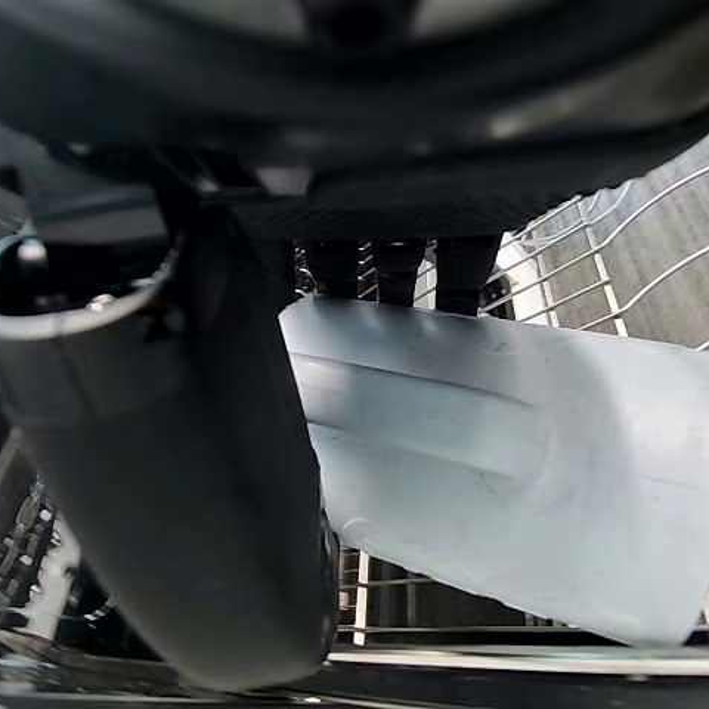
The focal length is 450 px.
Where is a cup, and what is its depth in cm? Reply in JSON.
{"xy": [520, 458], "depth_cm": 10.0}
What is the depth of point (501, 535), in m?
0.099
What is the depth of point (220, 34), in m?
0.042
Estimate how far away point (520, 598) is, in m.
0.093
